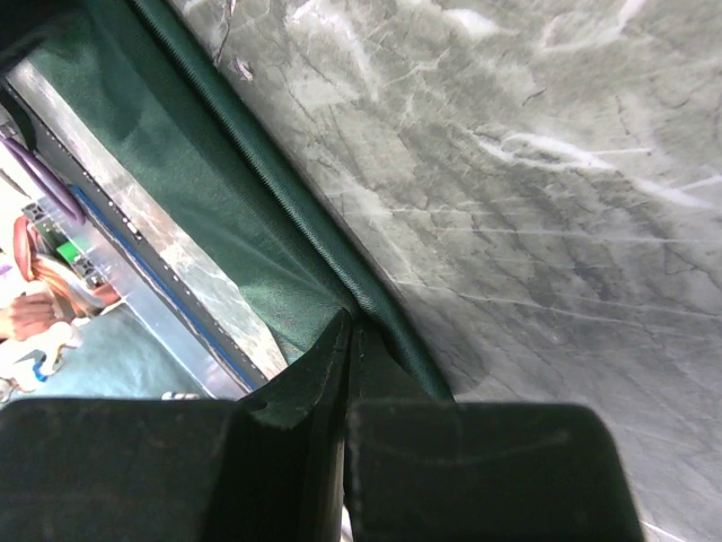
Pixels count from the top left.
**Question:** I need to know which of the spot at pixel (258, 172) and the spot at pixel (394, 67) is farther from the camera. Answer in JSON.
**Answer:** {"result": "spot at pixel (258, 172)"}

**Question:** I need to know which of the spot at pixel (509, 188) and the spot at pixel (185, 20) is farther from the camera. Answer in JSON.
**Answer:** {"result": "spot at pixel (185, 20)"}

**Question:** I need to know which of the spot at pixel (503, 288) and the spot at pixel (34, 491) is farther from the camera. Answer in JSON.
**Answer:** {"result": "spot at pixel (503, 288)"}

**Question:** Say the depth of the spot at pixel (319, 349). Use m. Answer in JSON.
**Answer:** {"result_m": 0.107}

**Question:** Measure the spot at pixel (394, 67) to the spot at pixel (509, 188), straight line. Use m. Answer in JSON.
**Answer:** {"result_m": 0.030}

